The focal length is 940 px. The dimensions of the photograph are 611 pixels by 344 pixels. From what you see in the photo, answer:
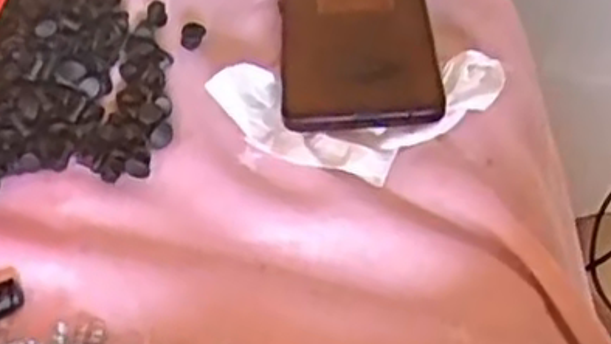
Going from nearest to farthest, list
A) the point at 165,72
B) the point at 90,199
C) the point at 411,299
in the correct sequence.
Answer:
the point at 411,299
the point at 90,199
the point at 165,72

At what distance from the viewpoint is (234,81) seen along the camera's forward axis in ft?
1.459

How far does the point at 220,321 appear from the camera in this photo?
1.226ft

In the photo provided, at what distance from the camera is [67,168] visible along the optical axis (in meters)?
0.431

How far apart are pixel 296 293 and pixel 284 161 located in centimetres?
6.9

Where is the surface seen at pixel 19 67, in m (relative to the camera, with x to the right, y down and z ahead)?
(-0.135, -0.049, 0.446)

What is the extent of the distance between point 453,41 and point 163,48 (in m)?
0.149

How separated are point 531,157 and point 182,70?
0.178m

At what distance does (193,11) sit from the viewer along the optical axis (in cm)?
51.1

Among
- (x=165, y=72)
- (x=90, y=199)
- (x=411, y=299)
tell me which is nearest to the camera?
(x=411, y=299)

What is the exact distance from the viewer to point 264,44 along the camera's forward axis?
1.598 ft

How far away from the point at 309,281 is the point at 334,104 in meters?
0.087

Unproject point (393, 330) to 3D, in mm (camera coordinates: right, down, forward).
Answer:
(34, 62, 363)

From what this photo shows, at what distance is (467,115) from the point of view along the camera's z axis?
43.3cm

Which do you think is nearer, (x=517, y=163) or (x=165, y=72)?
(x=517, y=163)

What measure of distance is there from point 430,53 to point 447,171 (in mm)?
63

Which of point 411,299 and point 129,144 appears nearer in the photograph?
point 411,299

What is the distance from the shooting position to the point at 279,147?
429 mm

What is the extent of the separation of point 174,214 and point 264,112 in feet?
0.223

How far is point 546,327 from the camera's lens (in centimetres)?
36.3

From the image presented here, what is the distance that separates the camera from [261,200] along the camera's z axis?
0.410 m

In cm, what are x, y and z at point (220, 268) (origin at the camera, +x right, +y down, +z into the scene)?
(-3.5, 4.0, 39.1)

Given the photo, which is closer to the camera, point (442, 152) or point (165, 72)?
point (442, 152)
